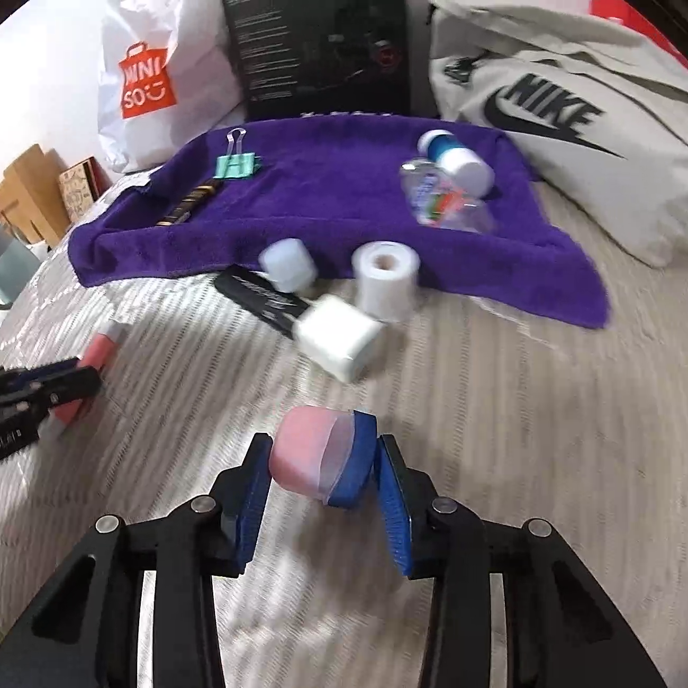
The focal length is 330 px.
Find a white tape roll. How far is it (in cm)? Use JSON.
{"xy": [383, 266], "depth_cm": 15.7}
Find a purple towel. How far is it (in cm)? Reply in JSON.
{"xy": [324, 184], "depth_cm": 24.1}
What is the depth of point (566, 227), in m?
0.196
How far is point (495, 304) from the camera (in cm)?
16.4
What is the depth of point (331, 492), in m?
0.102
